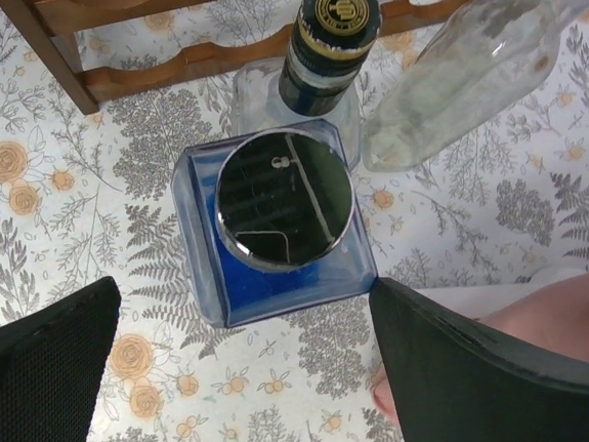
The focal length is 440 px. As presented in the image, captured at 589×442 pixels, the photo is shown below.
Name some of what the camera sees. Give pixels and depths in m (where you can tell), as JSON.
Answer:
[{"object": "wine rack", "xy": [148, 74], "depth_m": 0.400}, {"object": "capped bottle", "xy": [329, 32], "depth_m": 0.149}, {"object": "tabletop", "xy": [45, 186], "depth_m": 0.390}, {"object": "square bottle", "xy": [283, 228]}]

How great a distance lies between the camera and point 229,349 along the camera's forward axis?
395 millimetres

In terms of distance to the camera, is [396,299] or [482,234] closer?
[396,299]

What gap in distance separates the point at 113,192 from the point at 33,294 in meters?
0.117

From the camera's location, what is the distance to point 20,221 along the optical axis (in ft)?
1.251

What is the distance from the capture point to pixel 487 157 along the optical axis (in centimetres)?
46.6

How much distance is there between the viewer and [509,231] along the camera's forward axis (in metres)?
0.457

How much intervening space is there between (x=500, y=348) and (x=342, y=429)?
351 millimetres

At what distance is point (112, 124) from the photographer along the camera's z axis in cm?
40.9

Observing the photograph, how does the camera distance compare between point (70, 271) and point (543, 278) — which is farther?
point (543, 278)

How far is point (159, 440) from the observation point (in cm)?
37.2

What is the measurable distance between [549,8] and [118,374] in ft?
1.297

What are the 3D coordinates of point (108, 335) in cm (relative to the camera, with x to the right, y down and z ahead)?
(-5.9, 3.6, 13.3)

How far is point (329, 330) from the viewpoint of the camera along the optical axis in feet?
1.353

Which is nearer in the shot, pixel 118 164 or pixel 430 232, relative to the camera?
pixel 118 164

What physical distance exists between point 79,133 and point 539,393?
0.426 meters

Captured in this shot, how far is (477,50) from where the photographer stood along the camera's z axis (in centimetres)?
26.4

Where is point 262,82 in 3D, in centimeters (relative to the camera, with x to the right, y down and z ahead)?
(-1.6, -6.7, 21.6)
